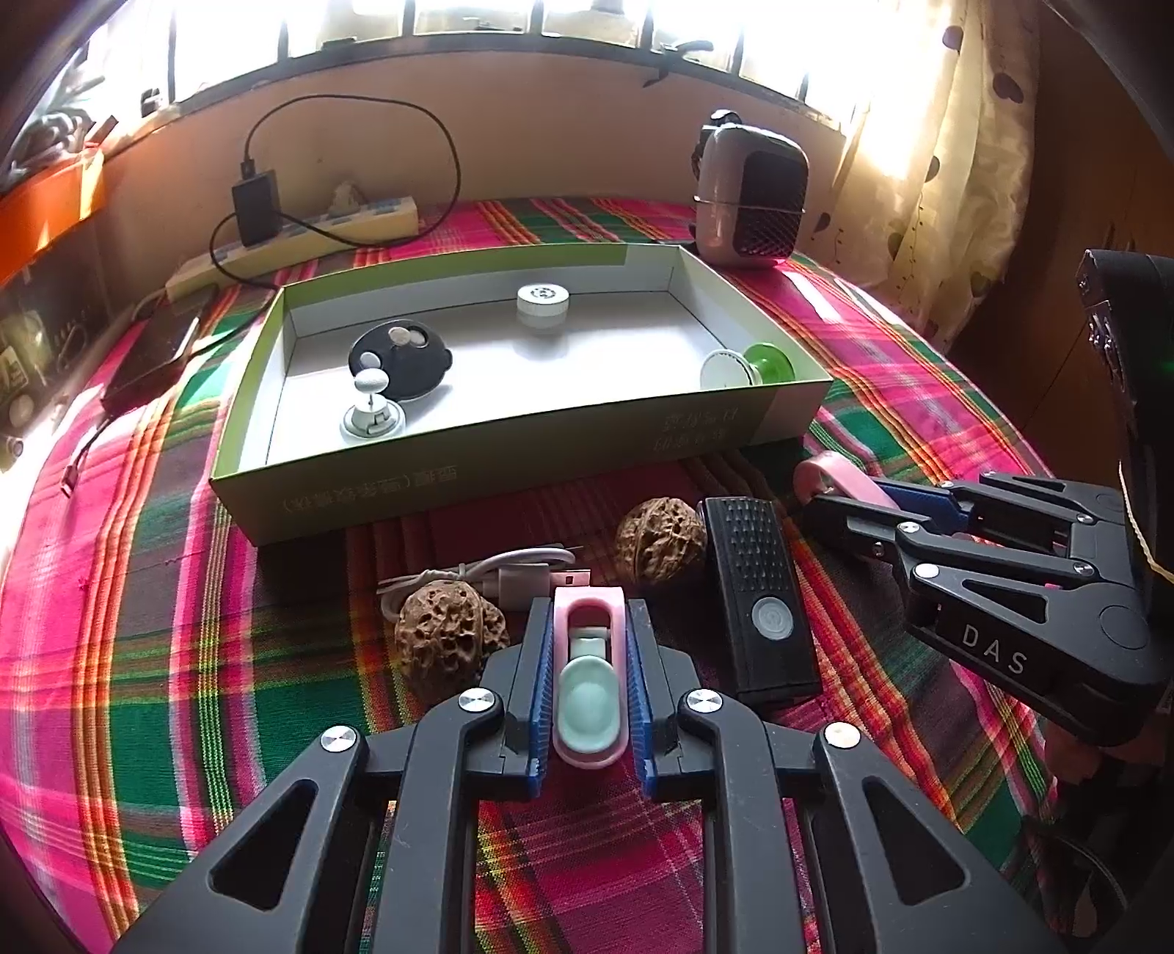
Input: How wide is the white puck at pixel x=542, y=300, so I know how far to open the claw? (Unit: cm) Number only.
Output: 2.7
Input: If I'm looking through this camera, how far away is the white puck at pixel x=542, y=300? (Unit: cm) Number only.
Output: 21.3
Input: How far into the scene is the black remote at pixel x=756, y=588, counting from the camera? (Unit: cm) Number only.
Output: 11.8
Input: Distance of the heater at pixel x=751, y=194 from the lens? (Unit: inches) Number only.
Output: 11.1
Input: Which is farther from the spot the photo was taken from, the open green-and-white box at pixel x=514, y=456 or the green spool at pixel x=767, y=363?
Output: green spool
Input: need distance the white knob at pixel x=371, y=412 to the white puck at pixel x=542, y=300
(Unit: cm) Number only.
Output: 11.0
